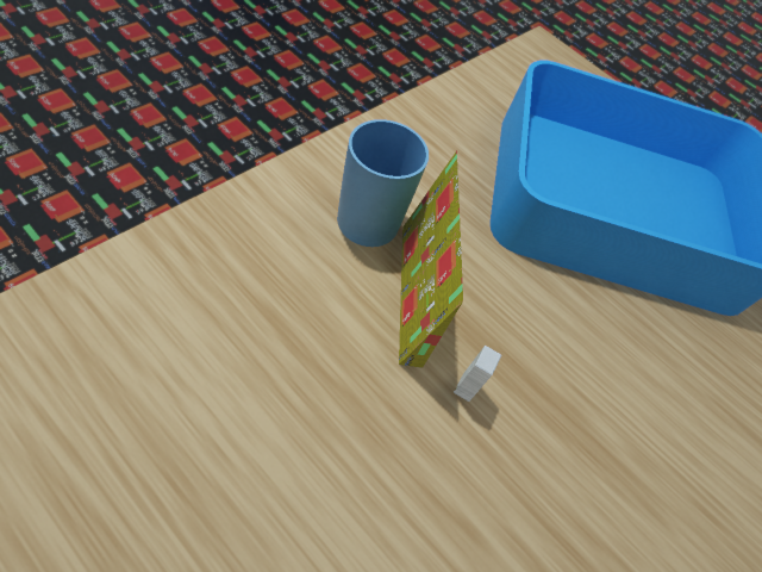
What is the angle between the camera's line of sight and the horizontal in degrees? 55
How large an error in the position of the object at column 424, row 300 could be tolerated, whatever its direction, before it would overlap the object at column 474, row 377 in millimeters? 32
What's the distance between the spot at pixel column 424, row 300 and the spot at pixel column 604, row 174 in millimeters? 331
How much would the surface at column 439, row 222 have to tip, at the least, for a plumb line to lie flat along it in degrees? 11
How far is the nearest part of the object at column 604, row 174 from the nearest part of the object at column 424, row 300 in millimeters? 73
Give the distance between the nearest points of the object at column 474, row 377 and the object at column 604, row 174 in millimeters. 153
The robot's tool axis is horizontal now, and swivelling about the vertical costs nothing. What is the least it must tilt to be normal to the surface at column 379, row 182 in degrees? 0
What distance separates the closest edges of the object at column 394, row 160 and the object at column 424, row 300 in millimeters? 4
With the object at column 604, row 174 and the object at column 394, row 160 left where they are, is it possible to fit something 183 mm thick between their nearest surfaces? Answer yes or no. No
